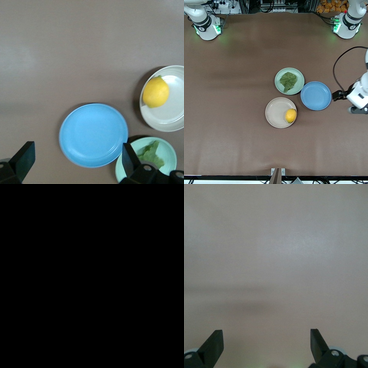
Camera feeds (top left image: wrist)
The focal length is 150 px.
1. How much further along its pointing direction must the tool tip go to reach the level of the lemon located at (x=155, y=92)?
9 inches
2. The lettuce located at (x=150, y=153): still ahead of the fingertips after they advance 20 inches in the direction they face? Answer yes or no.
no
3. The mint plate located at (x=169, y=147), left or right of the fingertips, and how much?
right: 10 inches
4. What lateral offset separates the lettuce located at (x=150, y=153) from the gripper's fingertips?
right: 8 inches
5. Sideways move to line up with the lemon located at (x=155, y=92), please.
right: 7 inches
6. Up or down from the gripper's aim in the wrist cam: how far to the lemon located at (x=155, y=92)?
up: 2 inches
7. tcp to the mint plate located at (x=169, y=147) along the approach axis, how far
11 inches
